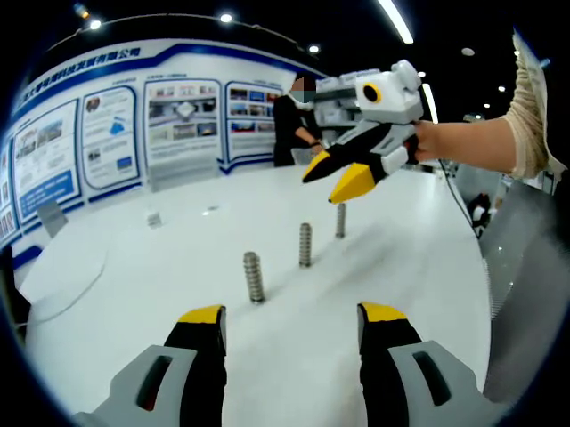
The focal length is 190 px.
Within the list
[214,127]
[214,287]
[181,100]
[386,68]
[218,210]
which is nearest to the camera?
[214,287]

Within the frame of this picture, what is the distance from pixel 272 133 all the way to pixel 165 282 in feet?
8.617

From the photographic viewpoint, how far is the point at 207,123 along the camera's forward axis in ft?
6.066

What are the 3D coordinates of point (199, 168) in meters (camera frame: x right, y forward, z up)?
(-0.517, 0.978, 0.287)

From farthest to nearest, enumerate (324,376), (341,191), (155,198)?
(155,198) → (341,191) → (324,376)

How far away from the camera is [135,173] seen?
4.714ft

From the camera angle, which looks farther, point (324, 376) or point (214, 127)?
point (214, 127)

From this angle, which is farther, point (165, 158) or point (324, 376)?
point (165, 158)

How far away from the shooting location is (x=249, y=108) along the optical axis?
2135 mm

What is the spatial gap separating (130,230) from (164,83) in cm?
201.1

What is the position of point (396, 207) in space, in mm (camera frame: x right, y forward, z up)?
(288, 446, 28)

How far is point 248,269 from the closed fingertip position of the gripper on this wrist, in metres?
0.063

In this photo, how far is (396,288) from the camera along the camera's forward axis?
182 millimetres

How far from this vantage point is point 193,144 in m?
1.812

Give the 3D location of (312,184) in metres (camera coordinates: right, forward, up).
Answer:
(0.091, 0.726, 0.131)

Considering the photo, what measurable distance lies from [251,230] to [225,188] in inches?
17.91

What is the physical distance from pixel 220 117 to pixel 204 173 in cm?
135.5

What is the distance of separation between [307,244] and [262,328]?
0.114 meters

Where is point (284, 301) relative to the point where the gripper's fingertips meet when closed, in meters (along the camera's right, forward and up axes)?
(-0.008, 0.067, -0.028)

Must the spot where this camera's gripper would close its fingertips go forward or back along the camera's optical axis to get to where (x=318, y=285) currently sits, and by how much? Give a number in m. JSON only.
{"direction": "forward", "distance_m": 0.089}

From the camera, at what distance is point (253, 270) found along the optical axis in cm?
16.4

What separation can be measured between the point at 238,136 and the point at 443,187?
2204 millimetres

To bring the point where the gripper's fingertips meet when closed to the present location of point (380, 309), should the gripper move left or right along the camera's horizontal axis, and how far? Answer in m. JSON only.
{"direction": "right", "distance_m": 0.048}

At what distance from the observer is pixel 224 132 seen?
202.7 centimetres

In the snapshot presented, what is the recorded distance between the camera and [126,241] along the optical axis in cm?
29.7

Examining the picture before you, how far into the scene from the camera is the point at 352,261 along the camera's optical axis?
0.800 ft

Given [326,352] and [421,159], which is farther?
[421,159]
